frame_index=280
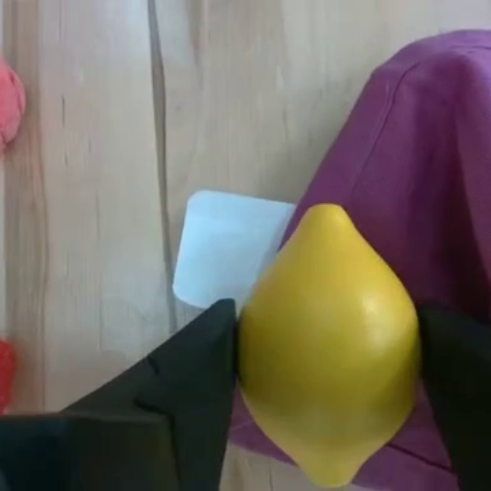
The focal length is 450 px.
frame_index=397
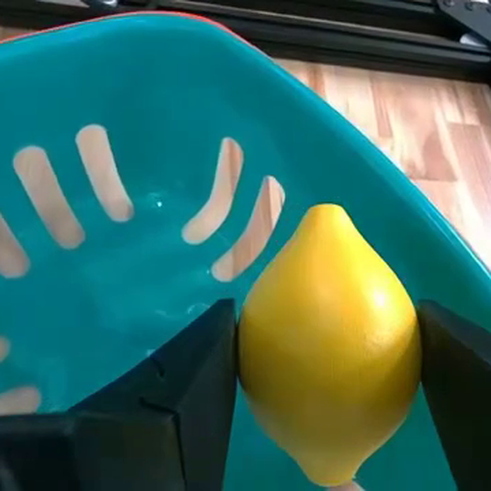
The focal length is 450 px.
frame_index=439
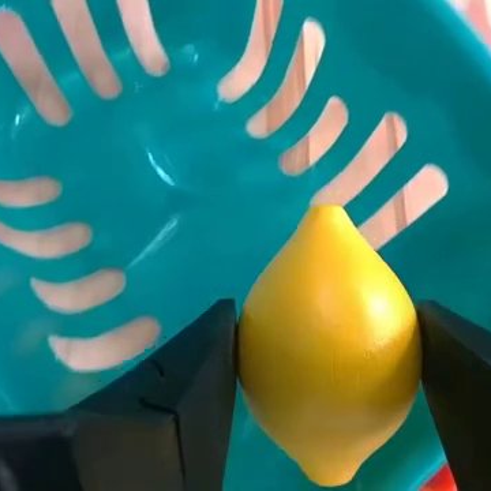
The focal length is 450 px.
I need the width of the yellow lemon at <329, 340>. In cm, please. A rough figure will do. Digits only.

4

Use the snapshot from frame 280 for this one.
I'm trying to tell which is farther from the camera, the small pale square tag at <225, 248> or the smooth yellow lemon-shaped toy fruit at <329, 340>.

small pale square tag

